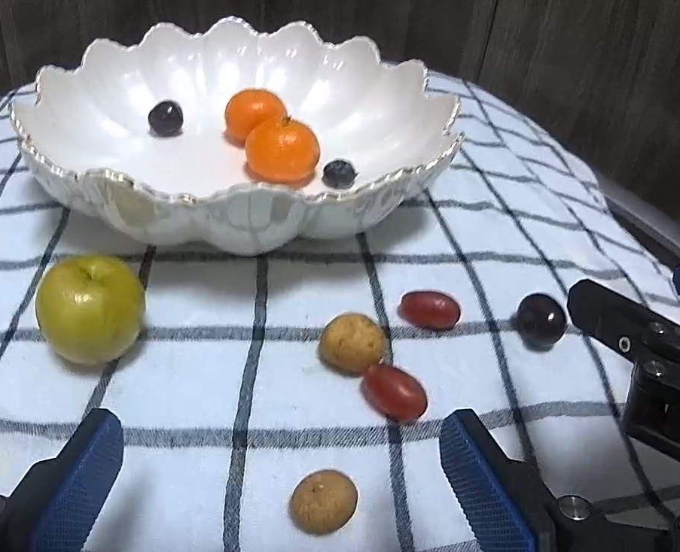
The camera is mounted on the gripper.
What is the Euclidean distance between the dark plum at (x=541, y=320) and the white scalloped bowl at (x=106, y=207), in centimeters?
21.3 cm.
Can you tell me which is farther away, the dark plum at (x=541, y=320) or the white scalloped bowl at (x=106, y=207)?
The dark plum.
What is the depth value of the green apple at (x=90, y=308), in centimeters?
15.8 cm.
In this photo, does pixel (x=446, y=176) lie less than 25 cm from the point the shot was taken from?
No.
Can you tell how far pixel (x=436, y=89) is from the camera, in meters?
0.464 m.
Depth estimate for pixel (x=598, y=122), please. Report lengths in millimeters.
484 mm.
